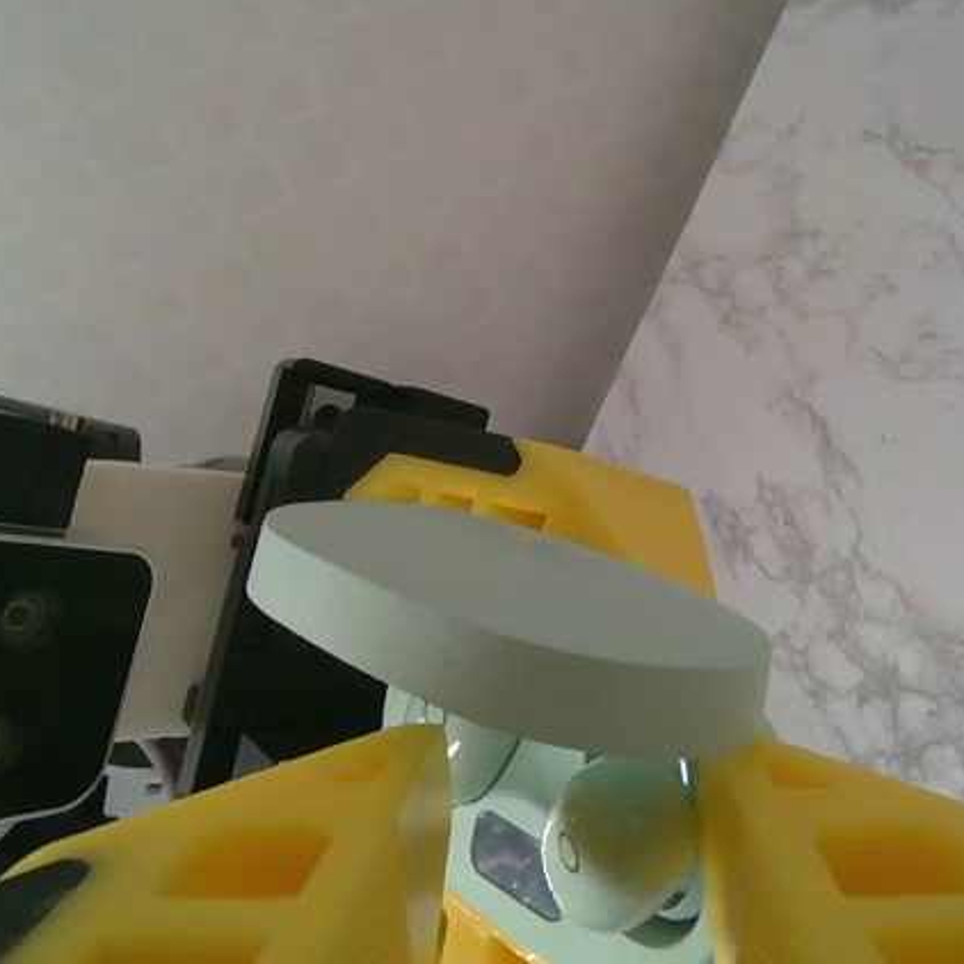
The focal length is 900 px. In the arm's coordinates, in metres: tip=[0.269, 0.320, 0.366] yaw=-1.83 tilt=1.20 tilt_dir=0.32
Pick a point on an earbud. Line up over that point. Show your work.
Earbud: pixel (620, 844)
Going straight down, the gripper lands at: (641, 769)
Offset right in the picture ≈ -0.002 m
Offset up in the picture ≈ -0.007 m
Picture right, in the arm's axes = (cos(yaw), sin(yaw)) = (cos(-1.83), sin(-1.83)) = (-0.256, -0.967)
Picture up, in the arm's axes = (-sin(yaw), cos(yaw)) = (0.967, -0.256)
Move = offset right * picture right + offset up * picture up = -0.002 * (-0.256, -0.967) + (-0.007) * (0.967, -0.256) = (-0.006, 0.004) m
New position = tip + move = (0.269, 0.320) + (-0.006, 0.004) = (0.263, 0.324) m
Distance to move = sqrt((-0.006)^2 + 0.004^2) = 0.007 m
Lined up before moving (within 0.02 m)? 0.007 < 0.02, so yes
